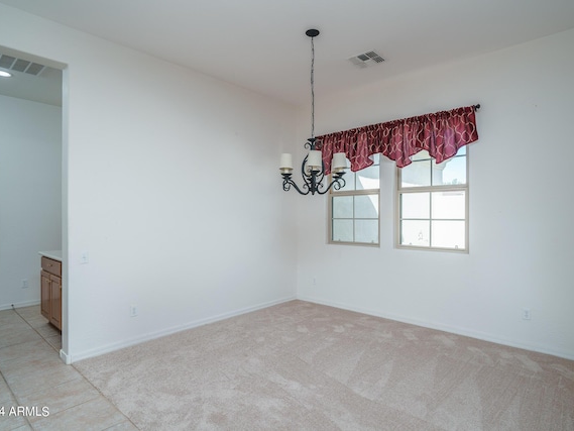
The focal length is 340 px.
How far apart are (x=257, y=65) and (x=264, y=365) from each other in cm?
316

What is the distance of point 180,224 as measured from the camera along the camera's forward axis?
3.98m

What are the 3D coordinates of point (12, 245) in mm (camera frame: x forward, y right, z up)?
(5035, -3909, -432)

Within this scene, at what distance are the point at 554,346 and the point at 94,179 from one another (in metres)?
4.63

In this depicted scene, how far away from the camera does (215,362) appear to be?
309 centimetres

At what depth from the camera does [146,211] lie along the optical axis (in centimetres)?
371

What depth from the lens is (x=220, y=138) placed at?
439 cm

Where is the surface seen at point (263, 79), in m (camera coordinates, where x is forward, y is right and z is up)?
(4.31, -0.29, 1.71)

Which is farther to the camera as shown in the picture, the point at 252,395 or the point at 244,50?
the point at 244,50

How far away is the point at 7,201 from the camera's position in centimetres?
498

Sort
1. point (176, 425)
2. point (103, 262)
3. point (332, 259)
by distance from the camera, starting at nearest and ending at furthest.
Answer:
1. point (176, 425)
2. point (103, 262)
3. point (332, 259)

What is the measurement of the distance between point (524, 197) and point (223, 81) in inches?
145

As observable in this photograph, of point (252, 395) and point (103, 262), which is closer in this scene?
point (252, 395)

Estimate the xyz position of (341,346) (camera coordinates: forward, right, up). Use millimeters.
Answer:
(3409, 550, -1314)

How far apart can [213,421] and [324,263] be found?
3061 mm

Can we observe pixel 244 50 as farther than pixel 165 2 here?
Yes

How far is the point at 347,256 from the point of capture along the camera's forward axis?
4772 millimetres

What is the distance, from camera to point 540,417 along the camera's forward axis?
2.18 meters

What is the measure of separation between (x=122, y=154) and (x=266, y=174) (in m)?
1.99

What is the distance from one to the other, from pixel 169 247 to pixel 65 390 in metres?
1.61

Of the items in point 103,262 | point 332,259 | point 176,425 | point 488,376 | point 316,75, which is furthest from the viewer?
point 332,259

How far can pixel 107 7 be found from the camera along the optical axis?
2.88 metres

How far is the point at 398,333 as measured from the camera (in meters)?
3.75
